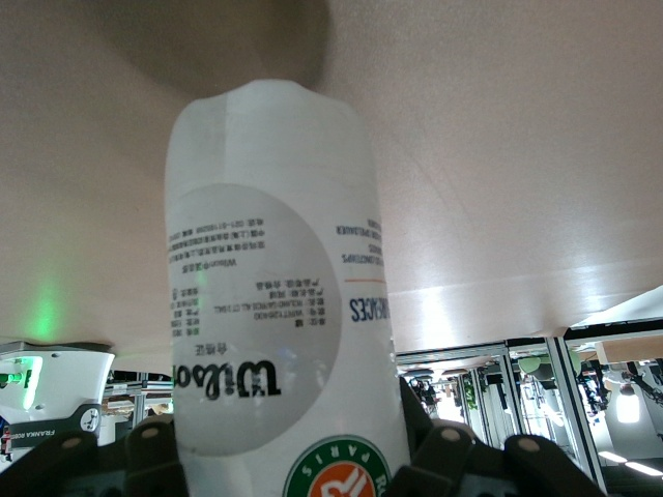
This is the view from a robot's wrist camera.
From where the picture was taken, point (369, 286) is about 4.5 inches away.
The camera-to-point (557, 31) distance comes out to 5.9 inches.
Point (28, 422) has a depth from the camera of 24.2 inches.
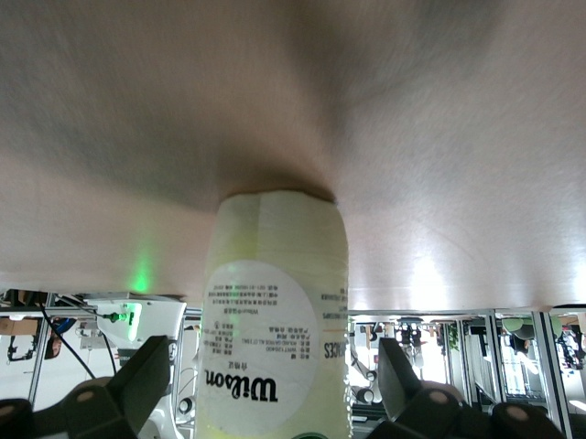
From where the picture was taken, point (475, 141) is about 5.0 inches away.
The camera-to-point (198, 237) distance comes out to 10.3 inches.
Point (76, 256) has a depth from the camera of 13.4 inches.
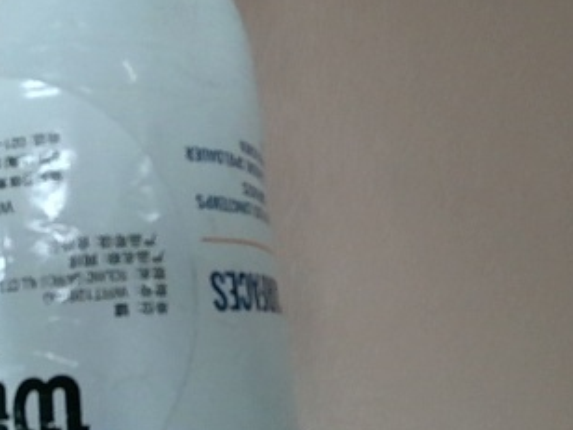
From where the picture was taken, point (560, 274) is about 11.7 inches away.
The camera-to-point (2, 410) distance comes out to 3.8 inches.
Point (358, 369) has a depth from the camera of 12.1 inches.
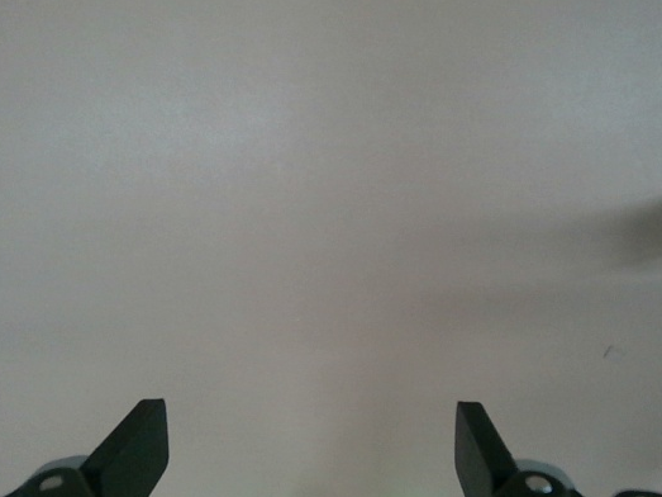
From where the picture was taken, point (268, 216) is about 25.2 inches away.
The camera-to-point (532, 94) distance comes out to 23.5 inches.
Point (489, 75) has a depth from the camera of 23.5 inches.
